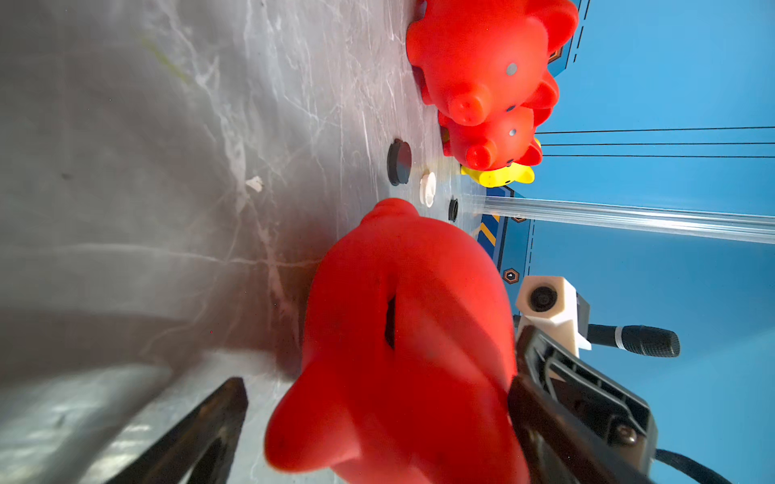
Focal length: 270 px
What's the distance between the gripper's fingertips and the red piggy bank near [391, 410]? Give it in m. Something like 0.009 m.
